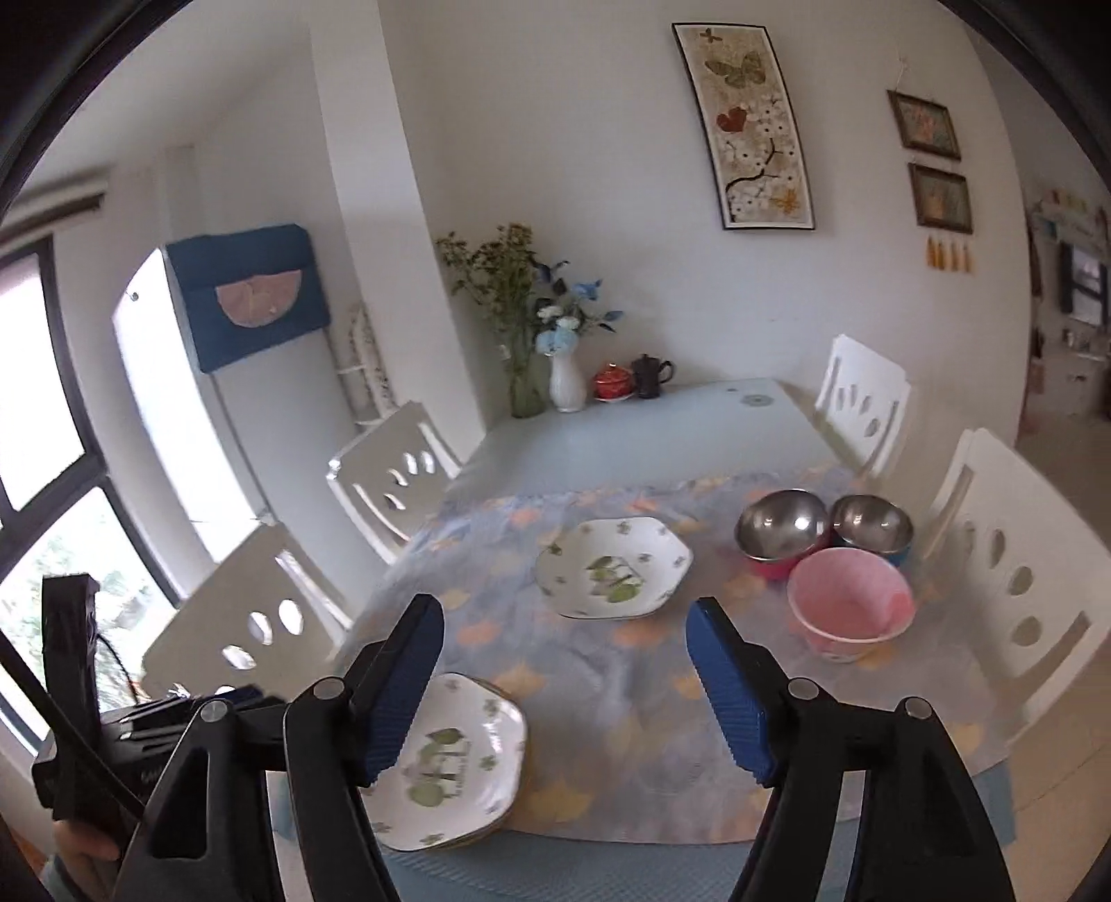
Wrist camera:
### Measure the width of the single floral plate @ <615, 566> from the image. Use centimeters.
20.1 centimeters

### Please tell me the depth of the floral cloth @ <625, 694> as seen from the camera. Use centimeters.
39.2 centimeters

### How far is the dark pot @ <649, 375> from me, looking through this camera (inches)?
42.4 inches

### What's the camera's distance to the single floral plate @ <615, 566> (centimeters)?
56.3 centimeters

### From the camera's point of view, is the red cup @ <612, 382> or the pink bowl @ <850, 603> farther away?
the red cup

